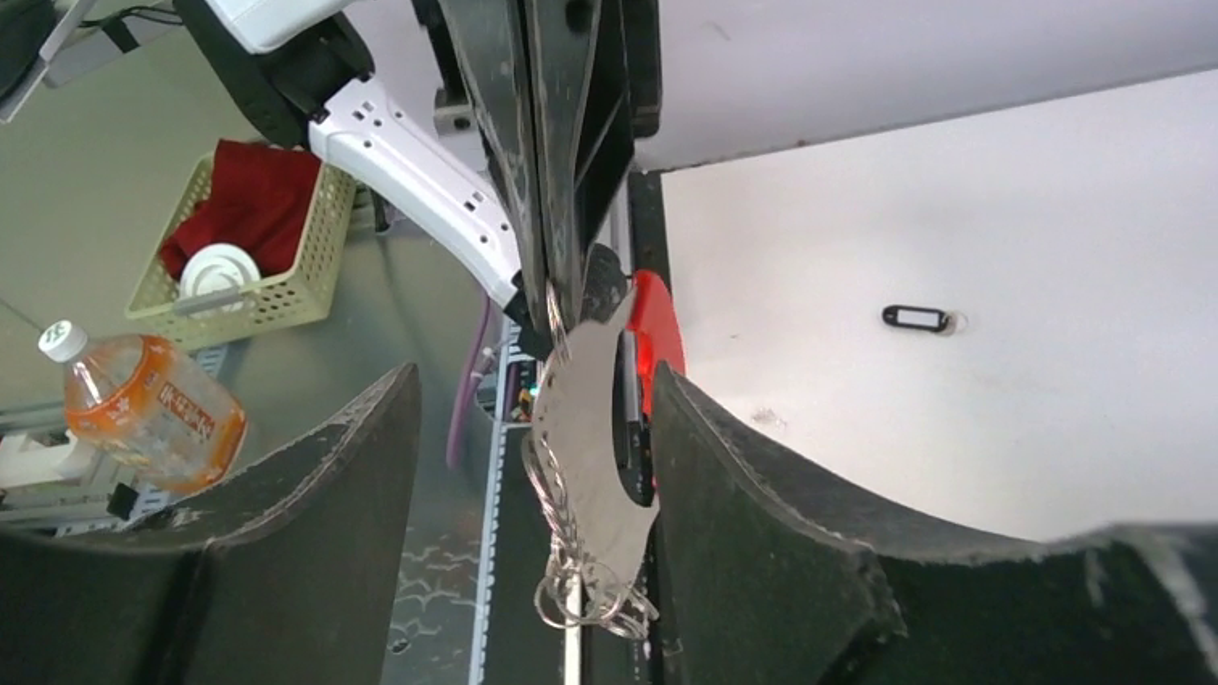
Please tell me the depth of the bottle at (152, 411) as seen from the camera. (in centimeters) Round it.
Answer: It's roughly 58 cm from the lens.
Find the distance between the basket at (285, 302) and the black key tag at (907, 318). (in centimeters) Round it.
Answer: It comes to 60 cm.
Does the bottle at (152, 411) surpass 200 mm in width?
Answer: No.
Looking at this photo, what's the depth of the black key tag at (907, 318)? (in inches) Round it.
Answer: I'd estimate 22 in.
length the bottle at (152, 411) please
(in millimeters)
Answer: Roughly 197 mm.
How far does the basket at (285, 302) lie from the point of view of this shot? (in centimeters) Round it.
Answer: Its depth is about 74 cm.
